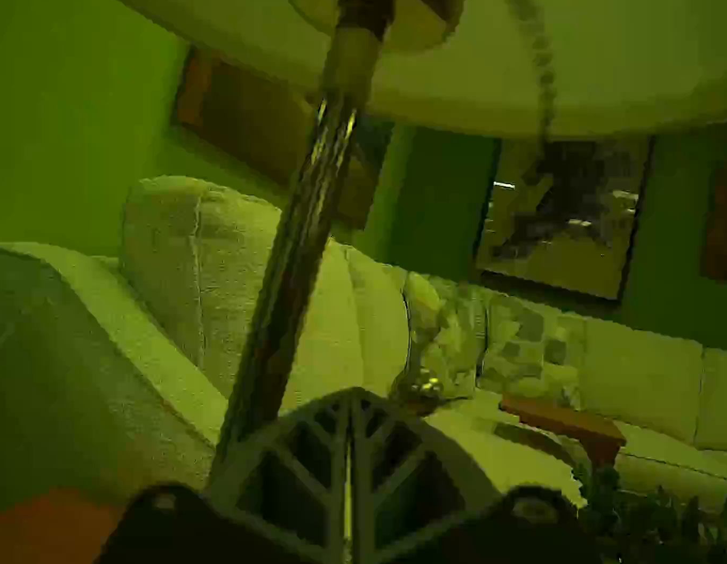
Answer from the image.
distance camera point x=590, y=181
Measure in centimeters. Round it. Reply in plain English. The range from the camera to point x=590, y=181 is 273 cm.
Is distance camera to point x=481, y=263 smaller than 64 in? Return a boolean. false
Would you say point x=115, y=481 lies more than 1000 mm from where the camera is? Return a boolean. false
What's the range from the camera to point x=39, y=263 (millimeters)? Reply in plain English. Relative to the camera, point x=39, y=263 sits at a depth of 552 mm.
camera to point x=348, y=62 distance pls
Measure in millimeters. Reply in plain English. From where the picture was taken, point x=348, y=62 is about 111 mm away.
